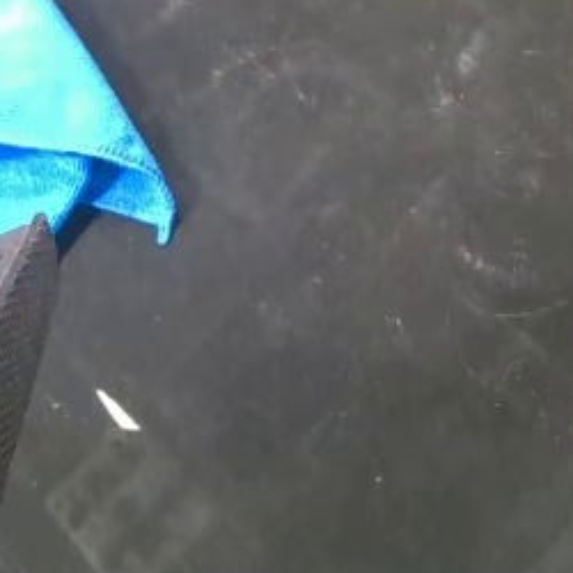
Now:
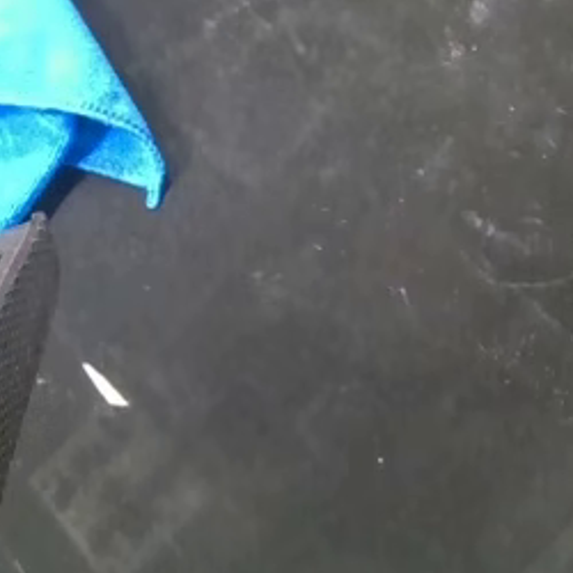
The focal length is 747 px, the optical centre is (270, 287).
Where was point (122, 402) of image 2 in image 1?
[134, 426]
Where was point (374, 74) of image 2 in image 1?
[370, 120]
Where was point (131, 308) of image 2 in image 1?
[143, 337]
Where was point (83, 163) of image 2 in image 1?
[98, 202]
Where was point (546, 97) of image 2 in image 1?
[529, 141]
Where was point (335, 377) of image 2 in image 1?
[335, 401]
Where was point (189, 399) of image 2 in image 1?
[197, 423]
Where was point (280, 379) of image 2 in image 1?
[284, 403]
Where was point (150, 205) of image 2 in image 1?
[161, 241]
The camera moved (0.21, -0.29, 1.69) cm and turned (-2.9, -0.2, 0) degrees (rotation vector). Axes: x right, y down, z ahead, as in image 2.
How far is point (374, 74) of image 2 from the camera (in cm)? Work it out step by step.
Match in image 1: (370, 120)
Lens distortion: small
With the camera's turn undone = (370, 120) rotated by (2.9, 0.2, 0) degrees = (374, 80)
Shift in y = 80 - 74 = 6 px, too small to triangulate
Depth by eye ≈ 25.2 cm
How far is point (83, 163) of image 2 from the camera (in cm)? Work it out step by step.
Match in image 1: (98, 202)
Lens distortion: small
With the camera's turn undone = (98, 202) rotated by (2.9, 0.2, 0) degrees = (100, 164)
Shift in x = 100 - 83 = 17 px
Pixels from centre = 100 - 270 = -170 px
Depth = (focal length × move right - pixels from centre × move ahead) / shift = (747 × 0.21 - (-170) × 1.69) / 17 = (156.87 - (-287.3)) / 17 = 444.17 / 17 = 26.1 cm
